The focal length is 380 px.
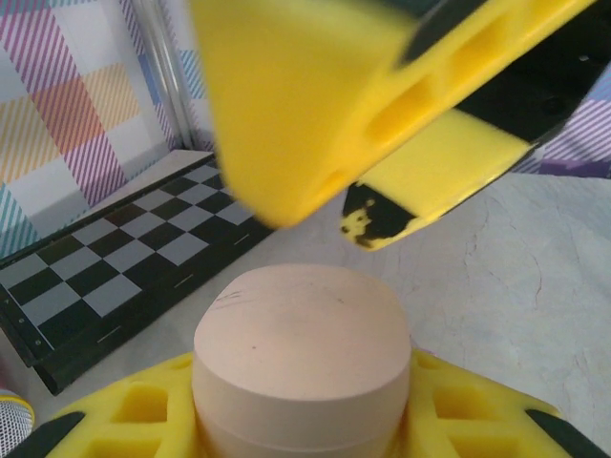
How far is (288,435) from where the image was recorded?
0.171 feet

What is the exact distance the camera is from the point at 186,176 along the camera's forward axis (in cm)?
52.2

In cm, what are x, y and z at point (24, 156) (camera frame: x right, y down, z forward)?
(-36.8, -9.8, 49.5)

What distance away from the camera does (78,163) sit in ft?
1.876

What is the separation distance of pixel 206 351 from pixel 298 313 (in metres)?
0.018

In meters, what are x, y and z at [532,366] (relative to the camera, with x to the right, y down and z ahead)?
(0.177, 0.104, 0.283)

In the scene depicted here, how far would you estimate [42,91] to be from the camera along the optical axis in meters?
0.508

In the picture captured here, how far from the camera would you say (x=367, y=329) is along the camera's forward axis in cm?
6.6

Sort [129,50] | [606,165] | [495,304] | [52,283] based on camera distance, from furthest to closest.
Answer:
[129,50]
[606,165]
[52,283]
[495,304]

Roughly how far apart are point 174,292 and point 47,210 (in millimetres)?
305

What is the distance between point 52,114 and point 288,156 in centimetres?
60.8

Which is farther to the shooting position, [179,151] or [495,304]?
[179,151]

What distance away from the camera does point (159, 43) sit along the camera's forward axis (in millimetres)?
661

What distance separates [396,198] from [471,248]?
1.033 ft

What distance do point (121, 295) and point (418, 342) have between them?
26.4 cm

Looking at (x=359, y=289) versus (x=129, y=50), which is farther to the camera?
(x=129, y=50)

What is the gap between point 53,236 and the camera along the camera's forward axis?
430 mm

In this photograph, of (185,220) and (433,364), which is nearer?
(433,364)

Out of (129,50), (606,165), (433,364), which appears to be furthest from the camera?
(129,50)

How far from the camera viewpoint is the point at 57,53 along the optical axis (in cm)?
52.2

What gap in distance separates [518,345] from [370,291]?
283 mm

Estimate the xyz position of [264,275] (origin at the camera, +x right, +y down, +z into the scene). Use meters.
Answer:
(-0.008, 0.010, 0.083)

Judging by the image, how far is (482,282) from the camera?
1.175 ft
